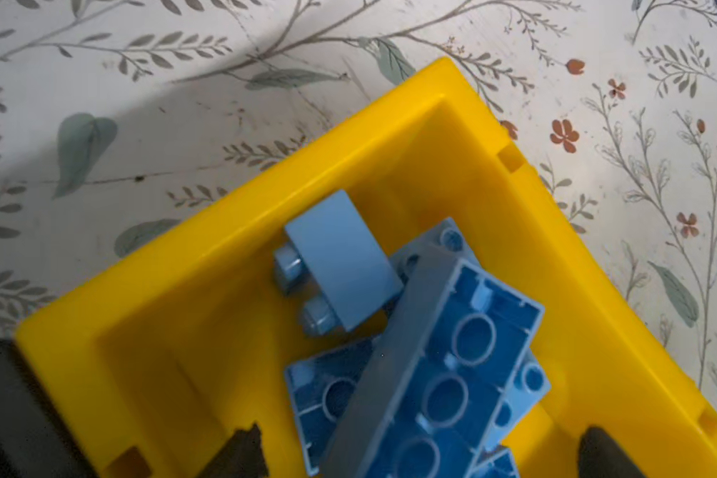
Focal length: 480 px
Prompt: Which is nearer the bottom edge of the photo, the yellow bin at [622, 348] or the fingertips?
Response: the fingertips

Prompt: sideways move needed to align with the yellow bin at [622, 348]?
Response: right: 5.6 cm

